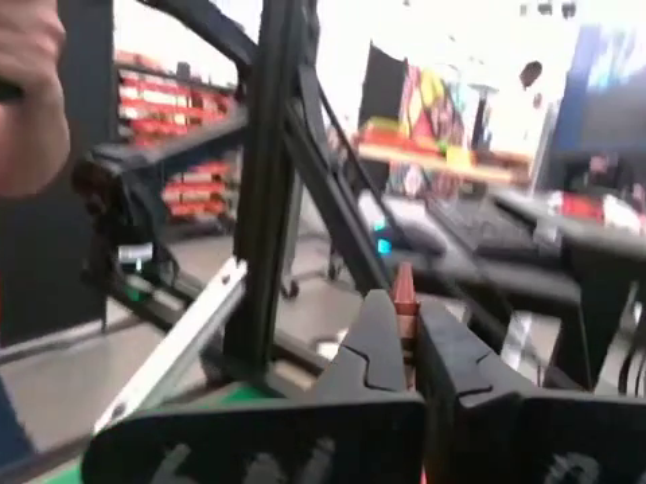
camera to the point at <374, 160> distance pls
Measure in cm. 207.6cm.
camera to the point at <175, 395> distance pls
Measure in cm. 34.7cm.
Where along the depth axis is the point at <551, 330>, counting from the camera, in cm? 59.9cm.
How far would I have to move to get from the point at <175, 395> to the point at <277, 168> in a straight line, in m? 0.192m.
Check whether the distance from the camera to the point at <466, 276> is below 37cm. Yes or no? No.
